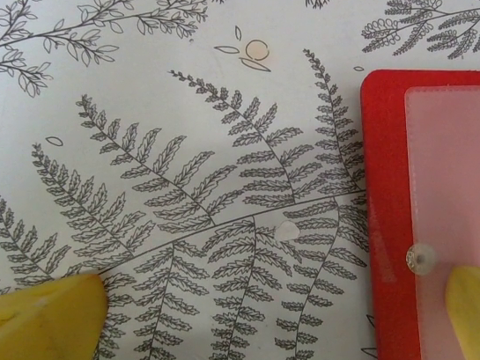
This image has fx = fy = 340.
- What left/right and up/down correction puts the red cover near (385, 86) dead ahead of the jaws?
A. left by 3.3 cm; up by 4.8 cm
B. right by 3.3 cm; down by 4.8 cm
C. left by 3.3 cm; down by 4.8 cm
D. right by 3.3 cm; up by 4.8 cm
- D.
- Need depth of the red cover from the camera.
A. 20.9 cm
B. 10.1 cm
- B.
